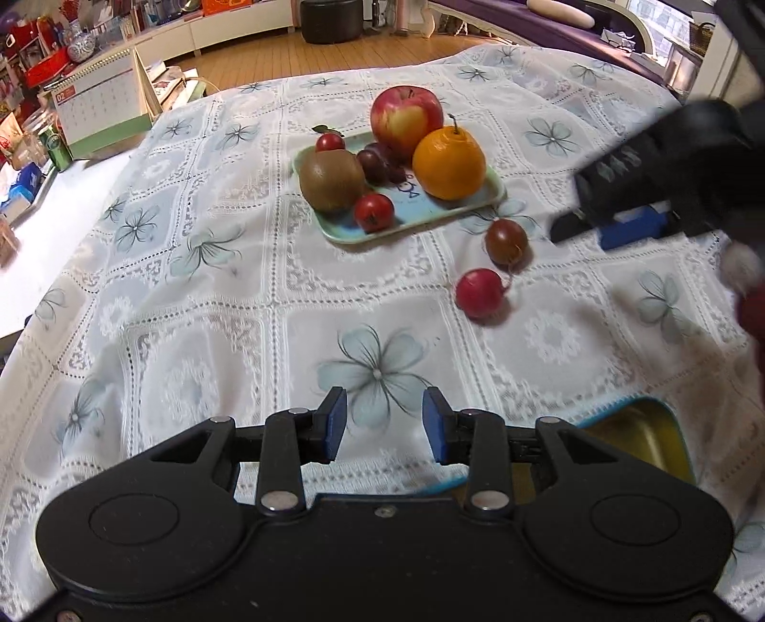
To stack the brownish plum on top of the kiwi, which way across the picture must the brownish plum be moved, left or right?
left

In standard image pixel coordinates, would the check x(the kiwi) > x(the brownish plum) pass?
no

